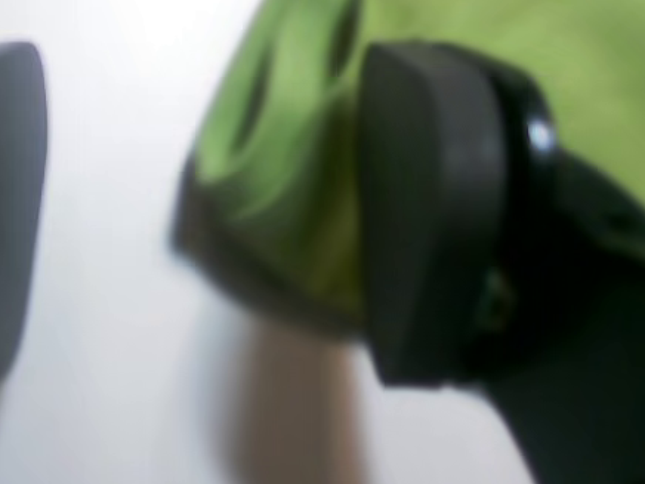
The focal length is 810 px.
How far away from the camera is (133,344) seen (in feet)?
0.434

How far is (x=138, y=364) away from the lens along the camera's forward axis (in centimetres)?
13.2

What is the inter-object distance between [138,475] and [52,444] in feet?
0.047

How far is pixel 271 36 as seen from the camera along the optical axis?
144 millimetres

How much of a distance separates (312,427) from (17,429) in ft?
0.158

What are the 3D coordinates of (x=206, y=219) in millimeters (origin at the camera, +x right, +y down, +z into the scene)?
(-21, -4, 139)

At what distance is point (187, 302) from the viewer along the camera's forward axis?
136 millimetres

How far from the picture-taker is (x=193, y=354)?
135mm

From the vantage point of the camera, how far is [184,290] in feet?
0.447

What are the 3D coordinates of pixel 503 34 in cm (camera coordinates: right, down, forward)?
(3.3, -3.9, 15.4)

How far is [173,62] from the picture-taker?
14.1 cm

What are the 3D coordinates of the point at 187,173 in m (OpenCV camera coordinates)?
(-0.024, -0.012, 0.139)

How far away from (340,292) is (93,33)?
2.49 inches

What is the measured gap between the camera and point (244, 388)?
5.39 inches

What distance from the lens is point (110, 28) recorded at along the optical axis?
0.138 m
